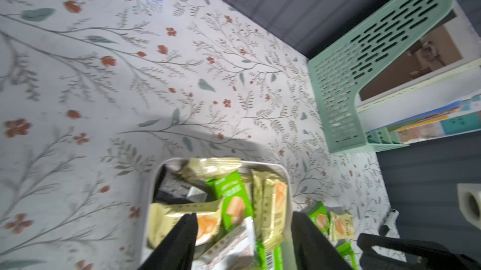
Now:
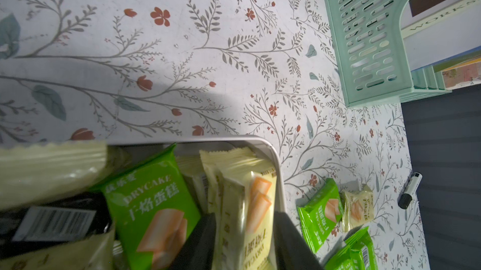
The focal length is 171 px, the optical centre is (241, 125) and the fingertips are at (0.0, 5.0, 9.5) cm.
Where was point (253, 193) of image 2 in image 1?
[277, 190]
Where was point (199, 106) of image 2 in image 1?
[243, 148]
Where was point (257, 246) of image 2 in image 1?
[279, 218]
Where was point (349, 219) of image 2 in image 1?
[335, 231]
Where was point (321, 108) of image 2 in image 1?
[311, 152]
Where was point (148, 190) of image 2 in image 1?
[230, 186]
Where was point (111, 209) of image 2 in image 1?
[217, 191]
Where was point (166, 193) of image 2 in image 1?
[236, 189]
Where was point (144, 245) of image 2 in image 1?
[228, 211]
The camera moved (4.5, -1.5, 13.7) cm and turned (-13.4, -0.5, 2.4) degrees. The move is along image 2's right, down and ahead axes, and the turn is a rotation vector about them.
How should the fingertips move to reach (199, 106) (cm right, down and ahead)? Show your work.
Same point in image 1: (243, 148)
Lens distortion: small
Corrected for the turn = (243, 148) rotated by (13.4, 0.5, -2.4) degrees = (245, 108)
Shift in x = 245 - 199 = 46 px
Pixels from centre = 245 - 241 = 4 px
Depth = (focal length * move right - pixels from centre * move ahead) / shift = (171 * 4.5 - 4 * 13.7) / 46 = (769.5 - 54.8) / 46 = 714.7 / 46 = 15.5 cm
Right of the camera = (x - centre x) * depth / focal length = (199 - 241) * 15.5 / 171 = -3.8 cm
Down from the camera = (y - centre y) * depth / focal length = (106 - 125) * 15.5 / 171 = -1.7 cm
From the fingertips = (right, down, depth) - fingertips = (-3.8, -1.7, 15.5) - (0.0, 5.0, 9.5) = (-3.8, -6.7, 6.0) cm
Would closing now pinch that exact spot? no
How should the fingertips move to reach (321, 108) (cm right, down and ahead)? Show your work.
Same point in image 1: (311, 152)
Lens distortion: small
Corrected for the turn = (311, 152) rotated by (13.4, 0.5, -2.4) degrees = (312, 109)
Shift in x = 312 - 321 = -9 px, too small to triangulate
Depth ≈ 26.2 cm
Right of the camera = (x - centre x) * depth / focal length = (321 - 241) * 26.2 / 171 = 12.3 cm
Down from the camera = (y - centre y) * depth / focal length = (108 - 125) * 26.2 / 171 = -2.6 cm
From the fingertips = (right, down, depth) - fingertips = (12.3, -2.6, 26.2) - (0.0, 5.0, 9.5) = (12.3, -7.6, 16.7) cm
Would closing now pinch that exact spot? no
